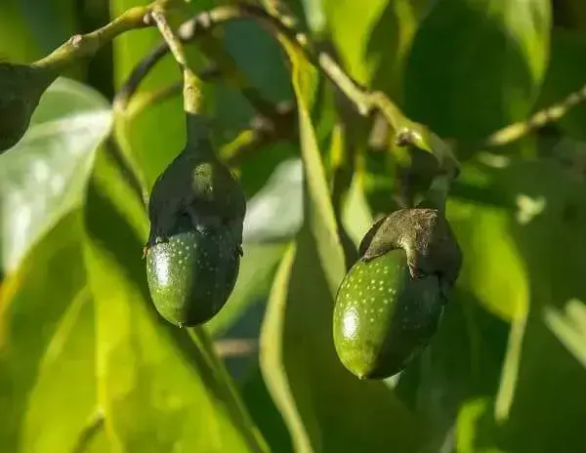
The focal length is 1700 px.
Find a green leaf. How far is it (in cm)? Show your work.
Location: (489, 250)
Endpoints: (464, 166), (511, 320)
Apparent size = sqrt((511 - 464)^2 + (320 - 166)^2) = 161 px
Actual size: about 2.9 cm
Depth = focal length * actual size / apparent size = 1700 * 2.9 / 161 = 30.6 cm
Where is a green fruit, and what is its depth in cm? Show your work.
Location: (193, 233)
Endpoints: (188, 325), (201, 118)
Apparent size = sqrt((201 - 188)^2 + (325 - 118)^2) = 207 px
Actual size: about 3.1 cm
Depth = focal length * actual size / apparent size = 1700 * 3.1 / 207 = 25.5 cm
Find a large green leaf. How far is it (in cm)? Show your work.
Location: (148, 348)
Endpoints: (96, 166), (195, 450)
Apparent size = sqrt((195 - 96)^2 + (450 - 166)^2) = 301 px
Actual size: about 5.1 cm
Depth = focal length * actual size / apparent size = 1700 * 5.1 / 301 = 28.8 cm
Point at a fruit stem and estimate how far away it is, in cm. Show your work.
Location: (183, 62)
Endpoints: (156, 7), (198, 112)
Apparent size = sqrt((198 - 156)^2 + (112 - 7)^2) = 113 px
Actual size: about 1.8 cm
Depth = focal length * actual size / apparent size = 1700 * 1.8 / 113 = 27.1 cm
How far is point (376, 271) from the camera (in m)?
0.25
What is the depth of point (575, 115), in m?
0.33
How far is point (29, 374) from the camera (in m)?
0.31
